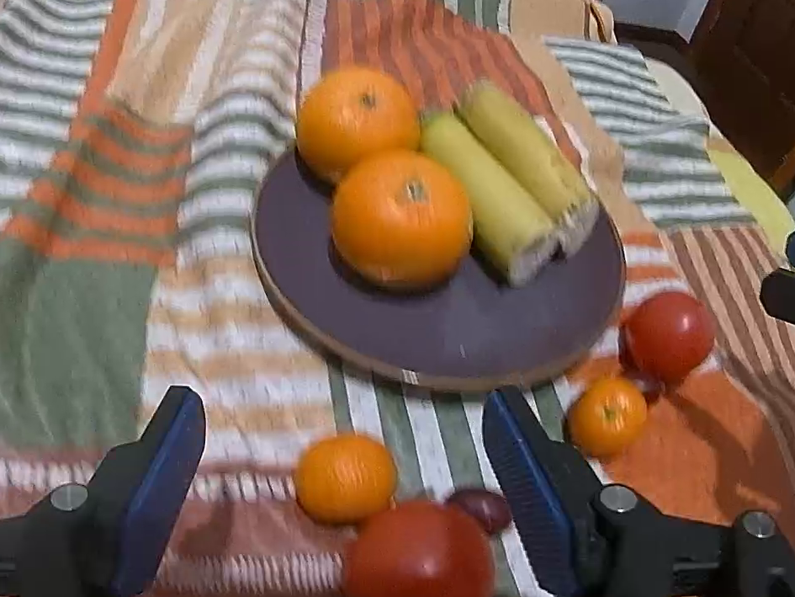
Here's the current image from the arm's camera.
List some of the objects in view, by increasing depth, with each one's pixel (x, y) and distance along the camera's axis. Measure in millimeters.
- large orange fruit: [344, 478], 162 mm
- red tomato: [668, 335], 205 mm
- large orange fruit: [400, 219], 215 mm
- dark round plate: [474, 332], 229 mm
- large orange fruit: [352, 114], 250 mm

